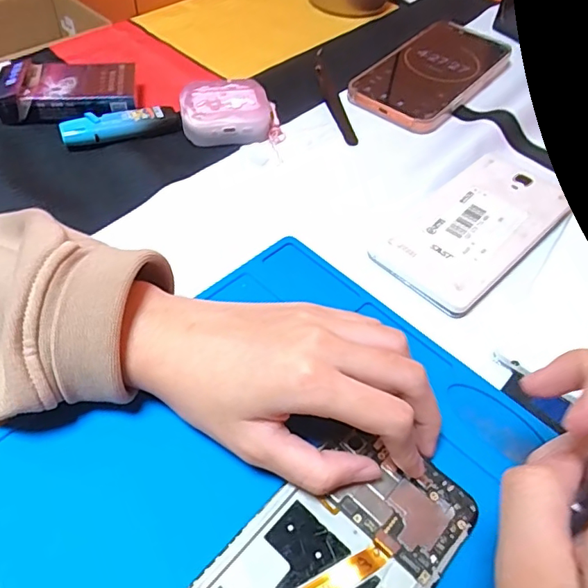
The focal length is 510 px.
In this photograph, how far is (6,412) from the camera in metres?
0.21

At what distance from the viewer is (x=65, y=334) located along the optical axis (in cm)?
21.4

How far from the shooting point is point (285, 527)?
0.702 ft

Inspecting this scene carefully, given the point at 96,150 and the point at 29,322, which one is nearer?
the point at 29,322

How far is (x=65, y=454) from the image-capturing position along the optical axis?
9.10 inches

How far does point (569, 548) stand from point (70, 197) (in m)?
0.33

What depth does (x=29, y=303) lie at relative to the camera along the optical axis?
21.2cm

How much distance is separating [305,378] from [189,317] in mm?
68

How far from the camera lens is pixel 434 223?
330 mm

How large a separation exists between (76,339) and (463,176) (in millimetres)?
279

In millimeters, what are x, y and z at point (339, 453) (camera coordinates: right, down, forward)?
(19, 68, 217)

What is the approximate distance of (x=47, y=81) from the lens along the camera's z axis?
38.8 centimetres

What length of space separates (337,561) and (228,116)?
0.972 ft

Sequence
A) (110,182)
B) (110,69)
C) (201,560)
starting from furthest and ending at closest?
(110,69)
(110,182)
(201,560)

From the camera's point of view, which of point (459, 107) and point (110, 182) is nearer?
point (110, 182)

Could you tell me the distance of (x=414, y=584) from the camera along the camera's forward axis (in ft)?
0.67

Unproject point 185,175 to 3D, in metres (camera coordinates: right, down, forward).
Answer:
(-0.075, -0.083, 0.355)

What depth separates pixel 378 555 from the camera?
210mm

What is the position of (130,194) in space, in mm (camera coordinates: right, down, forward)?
(-110, -67, 341)

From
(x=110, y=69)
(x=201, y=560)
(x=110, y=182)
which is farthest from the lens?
(x=110, y=69)

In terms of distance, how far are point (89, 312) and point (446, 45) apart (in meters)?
0.43

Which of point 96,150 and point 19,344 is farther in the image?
point 96,150

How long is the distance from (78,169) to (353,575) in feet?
1.03
